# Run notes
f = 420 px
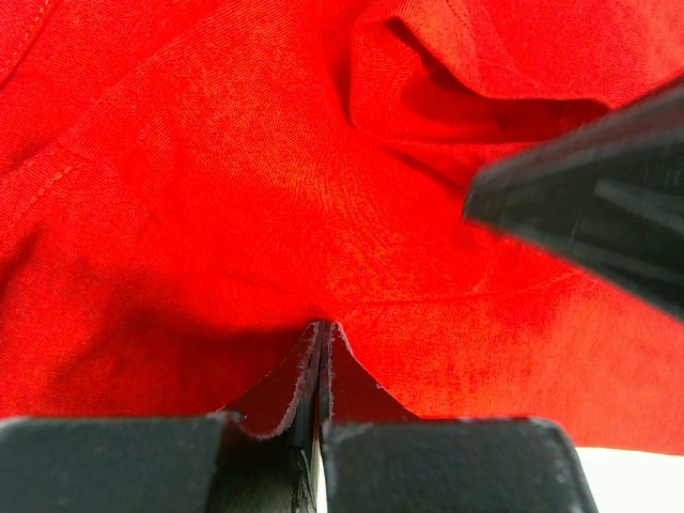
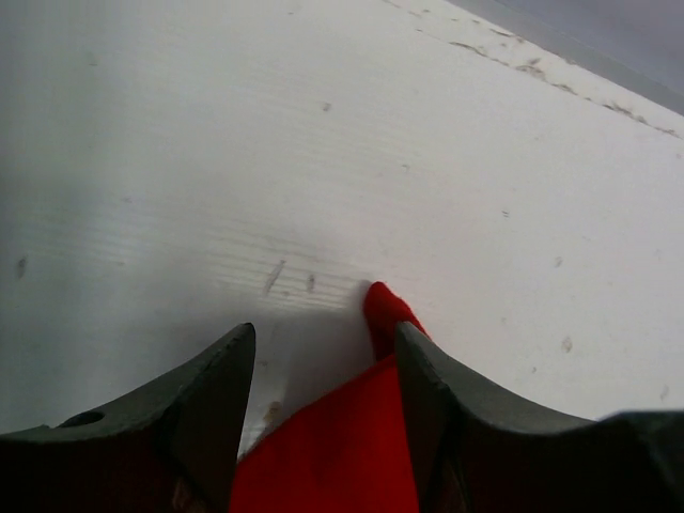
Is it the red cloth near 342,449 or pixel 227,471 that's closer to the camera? pixel 227,471
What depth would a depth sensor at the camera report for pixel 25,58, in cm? 13.9 centimeters
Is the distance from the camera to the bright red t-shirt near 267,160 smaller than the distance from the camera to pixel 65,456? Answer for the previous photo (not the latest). no
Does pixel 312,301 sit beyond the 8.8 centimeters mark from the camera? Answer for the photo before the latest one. yes
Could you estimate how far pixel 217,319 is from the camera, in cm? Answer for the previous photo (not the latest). 12.9 centimeters
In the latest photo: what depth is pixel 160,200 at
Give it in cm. 15.4 centimeters
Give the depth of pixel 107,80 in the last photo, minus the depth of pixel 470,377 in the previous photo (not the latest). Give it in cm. -2.9 centimeters
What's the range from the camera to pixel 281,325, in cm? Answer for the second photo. 16.9 centimeters
